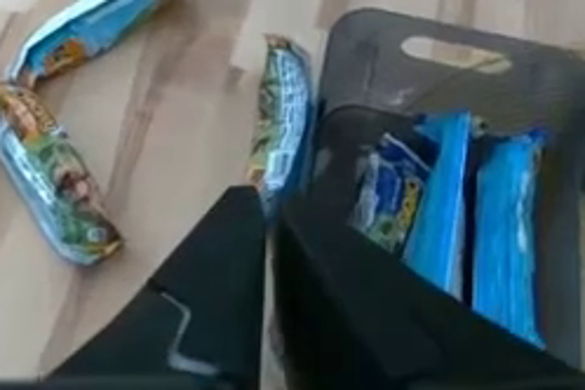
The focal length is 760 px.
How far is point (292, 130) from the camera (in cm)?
42.5
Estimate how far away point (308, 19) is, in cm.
49.3
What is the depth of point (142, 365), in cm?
6.0
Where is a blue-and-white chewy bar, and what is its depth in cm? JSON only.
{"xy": [506, 175], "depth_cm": 40.1}
